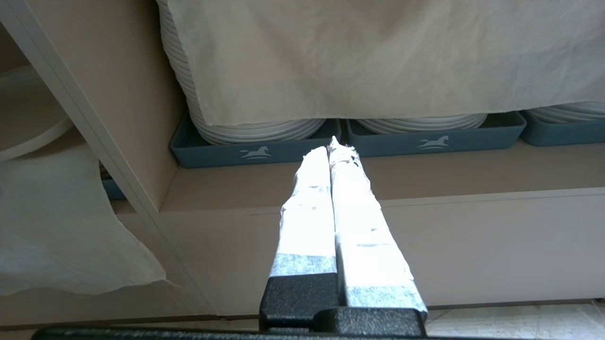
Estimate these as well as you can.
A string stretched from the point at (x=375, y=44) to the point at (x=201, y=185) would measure 11.5 inches.
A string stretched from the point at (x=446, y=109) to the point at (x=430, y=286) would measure 12.6 inches.
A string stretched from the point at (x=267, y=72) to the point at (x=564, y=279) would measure 24.4 inches.
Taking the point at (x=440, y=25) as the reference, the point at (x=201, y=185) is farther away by 4.0 inches.
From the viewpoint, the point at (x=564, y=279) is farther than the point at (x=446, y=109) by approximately 5.5 inches.
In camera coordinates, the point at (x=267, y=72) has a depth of 14.3 inches.
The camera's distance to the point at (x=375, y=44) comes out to 13.2 inches.
